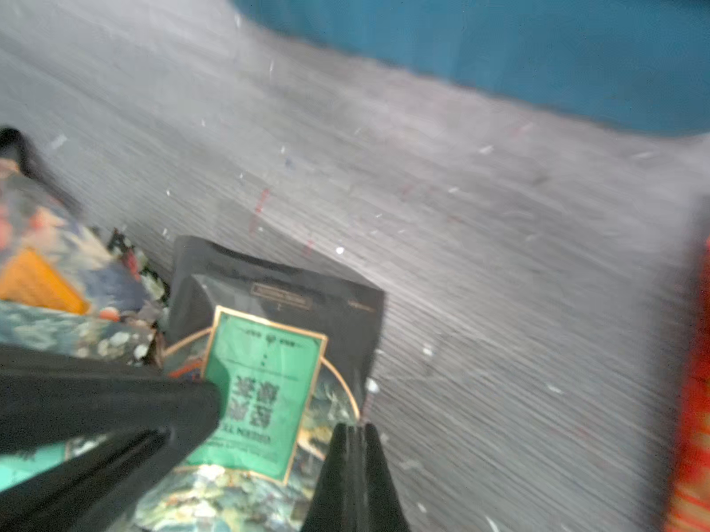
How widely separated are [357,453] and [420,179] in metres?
0.092

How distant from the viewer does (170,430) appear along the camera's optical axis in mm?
80

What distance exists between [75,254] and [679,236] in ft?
0.730

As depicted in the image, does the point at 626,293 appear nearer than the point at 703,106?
No

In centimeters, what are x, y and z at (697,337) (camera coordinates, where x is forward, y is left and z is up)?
(9.7, -11.5, -2.2)

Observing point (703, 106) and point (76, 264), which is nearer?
point (703, 106)

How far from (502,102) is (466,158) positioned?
0.026 meters

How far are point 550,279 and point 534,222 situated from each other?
2.1 centimetres

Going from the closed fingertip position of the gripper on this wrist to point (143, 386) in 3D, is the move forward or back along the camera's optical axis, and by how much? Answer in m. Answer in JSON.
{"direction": "back", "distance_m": 0.022}

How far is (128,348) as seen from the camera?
4.20 inches

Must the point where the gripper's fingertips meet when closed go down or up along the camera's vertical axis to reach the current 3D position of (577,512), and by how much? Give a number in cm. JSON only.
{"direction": "down", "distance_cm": 2.6}

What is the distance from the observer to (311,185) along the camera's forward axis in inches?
4.97

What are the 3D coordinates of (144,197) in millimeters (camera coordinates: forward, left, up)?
(139, 96, 29)

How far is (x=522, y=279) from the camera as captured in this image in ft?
0.356

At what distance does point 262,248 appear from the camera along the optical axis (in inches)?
4.99

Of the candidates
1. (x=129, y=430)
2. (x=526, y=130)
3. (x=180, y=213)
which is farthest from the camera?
(x=180, y=213)

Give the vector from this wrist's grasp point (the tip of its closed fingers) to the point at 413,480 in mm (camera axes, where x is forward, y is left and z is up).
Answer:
(13, -18, -22)

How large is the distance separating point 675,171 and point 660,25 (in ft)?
0.217

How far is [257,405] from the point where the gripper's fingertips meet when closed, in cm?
3.5

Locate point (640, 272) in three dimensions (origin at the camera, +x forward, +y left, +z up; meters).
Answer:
(0.102, -0.100, -0.002)

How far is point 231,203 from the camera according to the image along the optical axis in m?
0.132

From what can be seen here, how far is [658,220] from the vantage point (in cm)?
10.3

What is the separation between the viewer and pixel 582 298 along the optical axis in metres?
0.104

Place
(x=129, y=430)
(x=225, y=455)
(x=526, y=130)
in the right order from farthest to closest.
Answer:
(x=526, y=130), (x=225, y=455), (x=129, y=430)

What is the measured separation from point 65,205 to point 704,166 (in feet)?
0.871

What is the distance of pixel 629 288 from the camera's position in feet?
0.335

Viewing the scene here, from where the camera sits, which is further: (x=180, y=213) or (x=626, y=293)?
(x=180, y=213)
